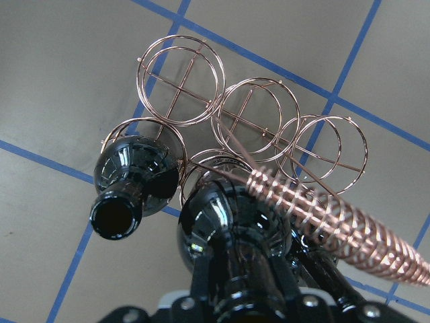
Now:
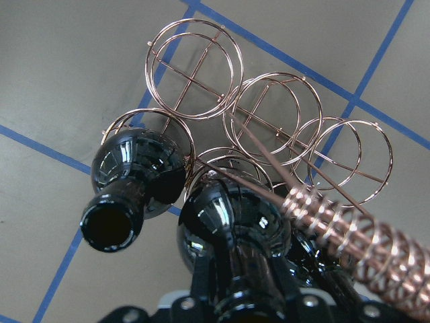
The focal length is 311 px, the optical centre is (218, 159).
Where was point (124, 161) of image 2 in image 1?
[123, 165]
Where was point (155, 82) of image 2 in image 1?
[147, 93]
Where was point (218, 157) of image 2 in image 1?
[208, 158]
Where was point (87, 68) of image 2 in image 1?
[82, 85]
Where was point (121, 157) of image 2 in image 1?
[120, 161]
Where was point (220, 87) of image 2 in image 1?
[208, 94]
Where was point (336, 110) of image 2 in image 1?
[317, 108]
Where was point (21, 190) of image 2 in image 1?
[28, 202]
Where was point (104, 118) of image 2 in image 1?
[101, 129]
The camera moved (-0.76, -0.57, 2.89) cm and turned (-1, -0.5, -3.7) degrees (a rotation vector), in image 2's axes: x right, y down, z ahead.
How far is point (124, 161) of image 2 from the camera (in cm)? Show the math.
Match in image 1: (123, 165)
Lens distortion: small
Corrected for the turn = (123, 165) rotated by (1, 0.5, 3.7) degrees = (126, 154)
Shift in y = 154 − 161 = -7 px, too small to triangulate
Estimated depth ≈ 21.9 cm
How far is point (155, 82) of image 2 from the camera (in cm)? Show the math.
Match in image 1: (147, 93)
Lens distortion: small
Corrected for the turn = (147, 93) rotated by (1, 0.5, 3.7) degrees = (154, 83)
Shift in x = 154 − 155 = -1 px, too small to triangulate
Estimated depth ≈ 37.8 cm
